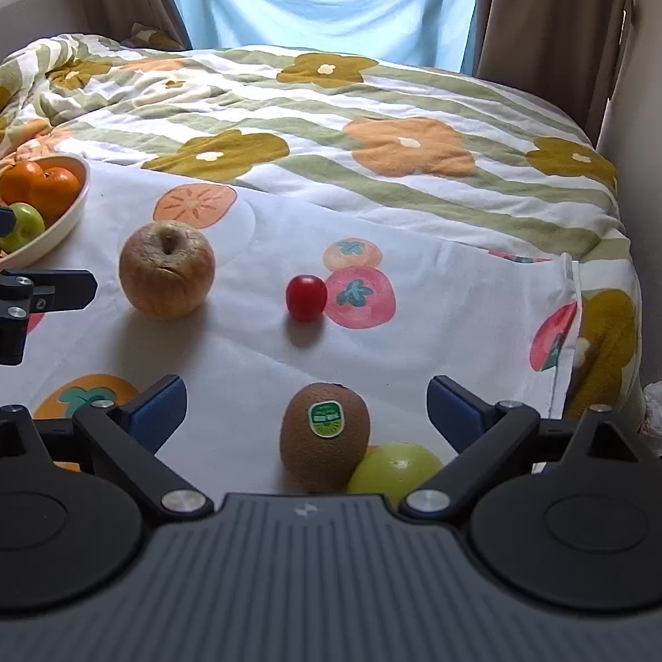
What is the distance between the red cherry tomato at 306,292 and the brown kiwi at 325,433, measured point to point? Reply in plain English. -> A string stretched from the red cherry tomato at 306,292 to the brown kiwi at 325,433 would measure 11.3 cm.
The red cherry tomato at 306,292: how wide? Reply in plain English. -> The real-world width of the red cherry tomato at 306,292 is close to 2.9 cm.
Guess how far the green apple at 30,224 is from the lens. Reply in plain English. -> The distance between the lens and the green apple at 30,224 is 32.9 cm.
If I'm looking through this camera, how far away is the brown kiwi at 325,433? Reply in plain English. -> The distance from the camera to the brown kiwi at 325,433 is 20.7 cm.
